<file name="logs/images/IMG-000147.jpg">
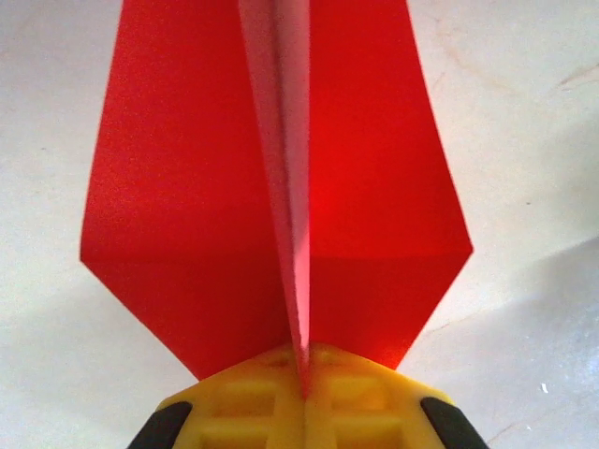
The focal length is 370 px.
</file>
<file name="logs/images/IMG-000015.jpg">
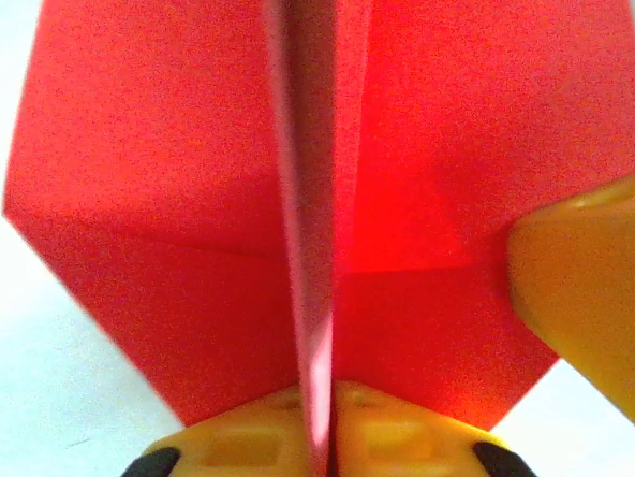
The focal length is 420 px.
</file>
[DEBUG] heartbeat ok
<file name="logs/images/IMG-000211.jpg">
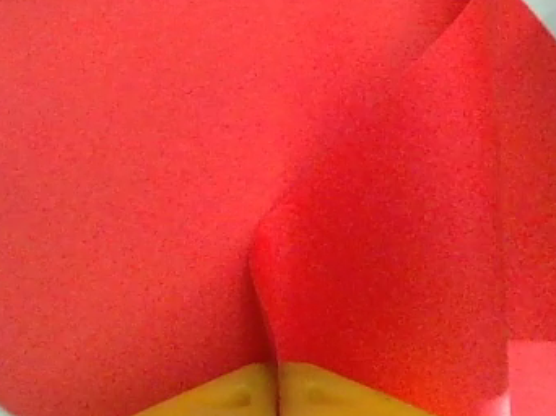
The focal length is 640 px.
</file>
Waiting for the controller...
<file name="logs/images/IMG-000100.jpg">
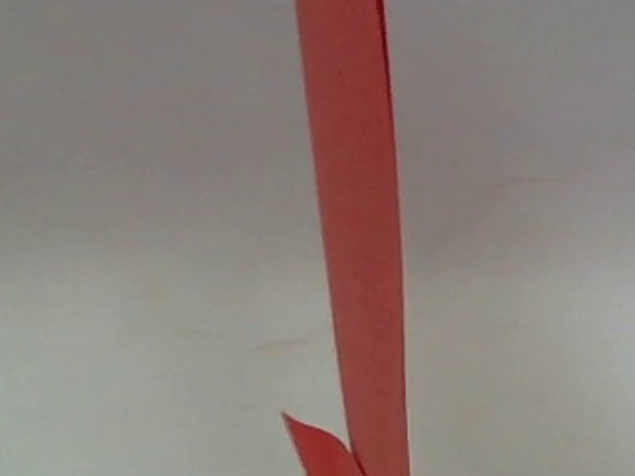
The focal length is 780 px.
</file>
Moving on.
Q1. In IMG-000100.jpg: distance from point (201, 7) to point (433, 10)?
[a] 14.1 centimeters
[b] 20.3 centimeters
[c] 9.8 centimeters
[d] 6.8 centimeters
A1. d

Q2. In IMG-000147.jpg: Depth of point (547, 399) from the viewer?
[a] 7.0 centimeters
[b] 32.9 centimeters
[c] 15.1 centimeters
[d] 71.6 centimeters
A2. c

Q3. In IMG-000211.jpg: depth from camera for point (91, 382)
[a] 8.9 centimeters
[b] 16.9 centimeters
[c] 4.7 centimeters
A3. a

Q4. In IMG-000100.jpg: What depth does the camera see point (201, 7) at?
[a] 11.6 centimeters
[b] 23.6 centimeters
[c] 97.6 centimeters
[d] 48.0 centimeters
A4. b

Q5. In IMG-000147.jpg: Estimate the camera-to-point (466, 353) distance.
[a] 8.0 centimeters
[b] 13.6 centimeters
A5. b

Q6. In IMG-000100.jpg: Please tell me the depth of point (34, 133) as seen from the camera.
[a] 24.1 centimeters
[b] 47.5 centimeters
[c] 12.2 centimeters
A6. a

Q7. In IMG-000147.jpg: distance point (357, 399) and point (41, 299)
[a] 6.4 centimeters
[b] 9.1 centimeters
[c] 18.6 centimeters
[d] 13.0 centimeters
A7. b

